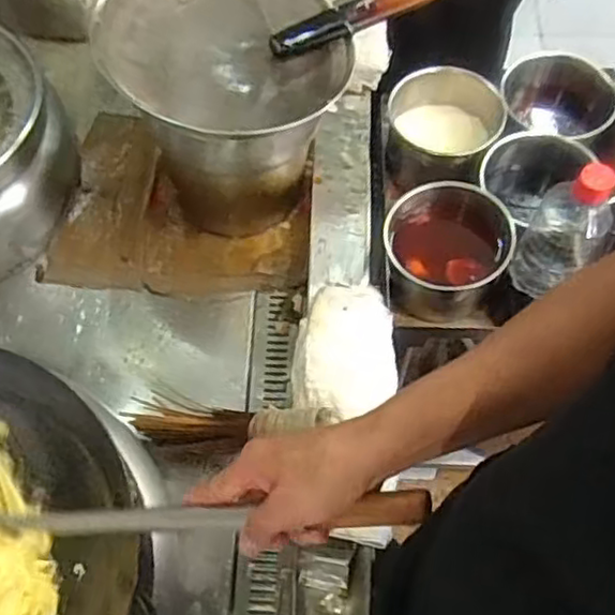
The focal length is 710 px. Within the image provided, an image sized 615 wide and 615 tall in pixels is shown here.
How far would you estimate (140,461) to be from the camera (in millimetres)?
820

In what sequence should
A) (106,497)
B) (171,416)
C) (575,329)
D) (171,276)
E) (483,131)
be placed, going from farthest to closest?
(483,131) > (171,276) > (171,416) > (106,497) > (575,329)

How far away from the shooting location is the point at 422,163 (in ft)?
3.340

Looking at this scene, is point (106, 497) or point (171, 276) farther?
point (171, 276)

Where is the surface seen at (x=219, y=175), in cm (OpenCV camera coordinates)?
(-11.2, -15.9, 90.2)

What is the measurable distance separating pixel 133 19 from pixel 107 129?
0.264 m

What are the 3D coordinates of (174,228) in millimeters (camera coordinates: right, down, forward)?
(-199, -112, 1062)

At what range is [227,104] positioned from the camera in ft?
2.945

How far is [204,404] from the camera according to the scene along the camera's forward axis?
928 mm

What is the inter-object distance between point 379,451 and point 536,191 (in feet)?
2.296

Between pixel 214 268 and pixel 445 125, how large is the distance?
15.94 inches

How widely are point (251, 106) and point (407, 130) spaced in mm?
293

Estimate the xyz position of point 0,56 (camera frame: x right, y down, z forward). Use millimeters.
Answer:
(-436, -350, 1032)

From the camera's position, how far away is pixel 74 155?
109.4cm

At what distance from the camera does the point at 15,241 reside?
1017 millimetres

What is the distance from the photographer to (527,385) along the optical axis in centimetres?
51.8

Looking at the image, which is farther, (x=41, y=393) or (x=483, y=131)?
(x=483, y=131)

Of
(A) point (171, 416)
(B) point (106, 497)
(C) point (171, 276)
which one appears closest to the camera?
(B) point (106, 497)

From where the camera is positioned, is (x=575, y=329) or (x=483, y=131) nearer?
(x=575, y=329)

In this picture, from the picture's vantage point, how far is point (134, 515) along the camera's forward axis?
0.586m

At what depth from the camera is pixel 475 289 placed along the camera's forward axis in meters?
0.943

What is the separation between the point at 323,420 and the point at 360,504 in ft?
0.857

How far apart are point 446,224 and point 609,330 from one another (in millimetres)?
482
